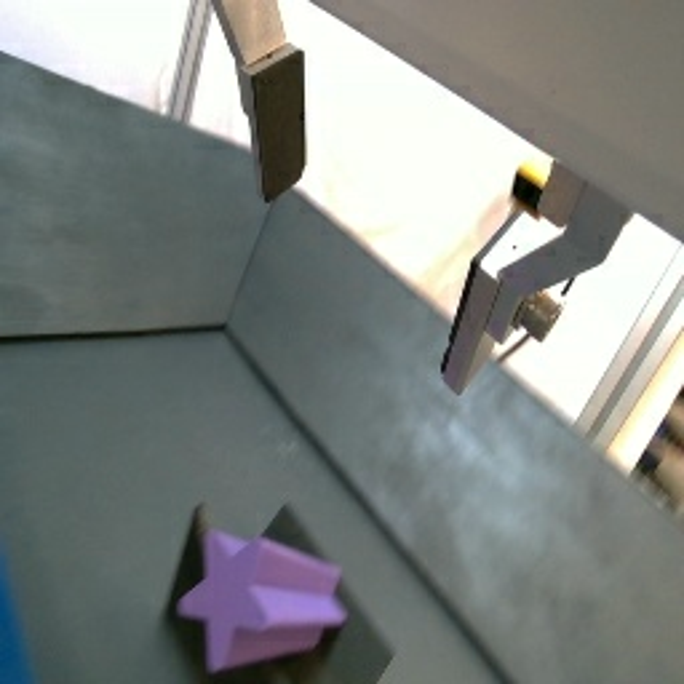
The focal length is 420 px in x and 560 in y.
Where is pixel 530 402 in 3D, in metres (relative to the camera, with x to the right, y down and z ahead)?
(0.222, 0.048, 0.471)

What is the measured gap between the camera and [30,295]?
1.290ft

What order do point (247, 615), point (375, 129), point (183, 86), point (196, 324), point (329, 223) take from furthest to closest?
point (183, 86), point (375, 129), point (329, 223), point (196, 324), point (247, 615)

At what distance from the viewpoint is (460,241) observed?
0.622 m

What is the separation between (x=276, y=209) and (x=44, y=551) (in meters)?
0.468

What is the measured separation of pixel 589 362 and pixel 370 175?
0.408m

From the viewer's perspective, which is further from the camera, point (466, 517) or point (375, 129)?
point (375, 129)

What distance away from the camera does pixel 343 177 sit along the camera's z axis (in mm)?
759

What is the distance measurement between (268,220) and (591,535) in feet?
1.676

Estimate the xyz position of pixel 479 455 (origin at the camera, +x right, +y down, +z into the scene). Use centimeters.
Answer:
(15.8, 9.0, 45.2)

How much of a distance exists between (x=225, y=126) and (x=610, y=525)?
872mm

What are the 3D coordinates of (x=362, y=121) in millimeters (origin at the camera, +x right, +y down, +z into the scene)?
(50, -299, 743)

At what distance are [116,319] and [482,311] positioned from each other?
1.442ft

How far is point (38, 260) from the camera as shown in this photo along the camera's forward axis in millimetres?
400

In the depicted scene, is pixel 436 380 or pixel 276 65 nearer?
pixel 276 65

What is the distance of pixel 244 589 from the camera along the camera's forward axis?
0.181 m

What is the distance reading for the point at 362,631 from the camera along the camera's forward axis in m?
0.302

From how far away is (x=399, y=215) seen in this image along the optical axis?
0.692 meters

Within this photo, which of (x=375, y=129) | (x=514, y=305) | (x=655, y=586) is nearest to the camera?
(x=514, y=305)

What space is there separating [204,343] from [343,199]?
34.7 cm

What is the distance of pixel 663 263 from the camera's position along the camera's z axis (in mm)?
478

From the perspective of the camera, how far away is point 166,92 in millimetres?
976

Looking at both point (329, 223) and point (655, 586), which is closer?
point (655, 586)
